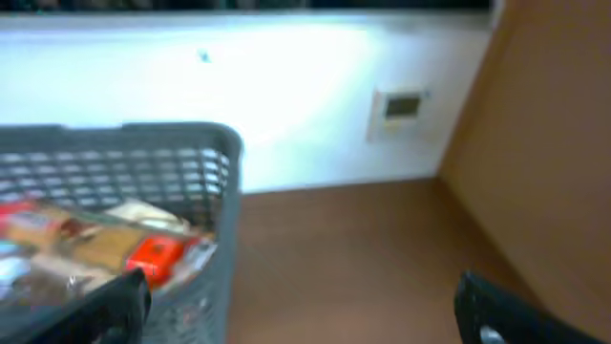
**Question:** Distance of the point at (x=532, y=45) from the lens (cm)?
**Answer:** ~54.8 centimetres.

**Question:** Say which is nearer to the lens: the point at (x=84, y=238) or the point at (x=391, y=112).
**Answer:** The point at (x=84, y=238).

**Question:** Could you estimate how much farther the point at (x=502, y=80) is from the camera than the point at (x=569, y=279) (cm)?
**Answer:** ~9.8 centimetres.

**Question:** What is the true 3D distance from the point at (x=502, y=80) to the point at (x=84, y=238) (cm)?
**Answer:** ~77.5 centimetres.

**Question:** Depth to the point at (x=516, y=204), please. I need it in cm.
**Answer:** ~61.0 centimetres.

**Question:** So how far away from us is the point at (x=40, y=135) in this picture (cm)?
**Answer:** ~45.7 centimetres.

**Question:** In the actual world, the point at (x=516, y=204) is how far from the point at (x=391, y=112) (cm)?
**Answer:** ~31.1 centimetres.

